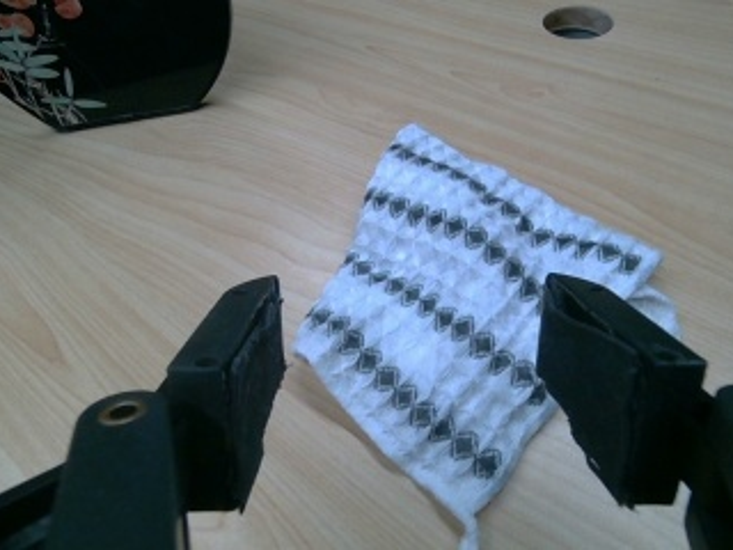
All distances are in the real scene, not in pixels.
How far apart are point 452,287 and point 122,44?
0.871 feet

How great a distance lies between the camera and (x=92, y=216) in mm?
298

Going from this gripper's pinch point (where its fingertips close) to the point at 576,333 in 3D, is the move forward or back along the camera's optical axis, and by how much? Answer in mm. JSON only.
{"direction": "back", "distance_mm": 26}

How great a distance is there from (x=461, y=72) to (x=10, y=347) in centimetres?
31.7

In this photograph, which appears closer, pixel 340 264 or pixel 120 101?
pixel 340 264

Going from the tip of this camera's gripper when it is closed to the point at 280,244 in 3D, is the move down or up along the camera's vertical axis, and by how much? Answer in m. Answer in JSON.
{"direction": "up", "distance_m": 0.023}

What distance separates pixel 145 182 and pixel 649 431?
31.2 cm

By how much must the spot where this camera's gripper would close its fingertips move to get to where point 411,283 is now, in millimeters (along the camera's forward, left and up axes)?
(112, -10, 3)

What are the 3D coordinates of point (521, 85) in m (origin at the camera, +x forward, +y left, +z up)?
(0.329, -0.103, 0.125)

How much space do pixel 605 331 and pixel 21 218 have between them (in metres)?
0.340

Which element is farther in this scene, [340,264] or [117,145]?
[117,145]

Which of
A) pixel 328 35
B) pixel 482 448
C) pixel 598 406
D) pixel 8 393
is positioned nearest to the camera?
pixel 598 406

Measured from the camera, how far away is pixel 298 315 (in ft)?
0.779

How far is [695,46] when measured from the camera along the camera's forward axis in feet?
1.093

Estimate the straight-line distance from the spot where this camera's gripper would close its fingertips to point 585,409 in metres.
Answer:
0.043

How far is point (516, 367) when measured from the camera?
192 millimetres

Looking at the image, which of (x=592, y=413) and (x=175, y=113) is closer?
(x=592, y=413)

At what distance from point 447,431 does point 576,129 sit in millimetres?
205

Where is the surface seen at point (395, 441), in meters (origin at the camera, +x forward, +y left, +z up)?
(0.189, -0.011, -0.063)

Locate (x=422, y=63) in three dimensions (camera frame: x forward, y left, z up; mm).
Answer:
(358, -41, 153)

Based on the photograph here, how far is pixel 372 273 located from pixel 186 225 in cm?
12.0

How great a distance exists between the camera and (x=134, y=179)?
0.315m

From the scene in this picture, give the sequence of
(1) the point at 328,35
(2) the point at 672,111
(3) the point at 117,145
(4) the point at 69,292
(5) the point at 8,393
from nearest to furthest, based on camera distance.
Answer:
(5) the point at 8,393, (4) the point at 69,292, (2) the point at 672,111, (3) the point at 117,145, (1) the point at 328,35

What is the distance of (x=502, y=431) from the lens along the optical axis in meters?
0.184

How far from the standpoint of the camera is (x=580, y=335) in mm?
85

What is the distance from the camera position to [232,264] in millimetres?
262

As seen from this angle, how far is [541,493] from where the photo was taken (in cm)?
17.8
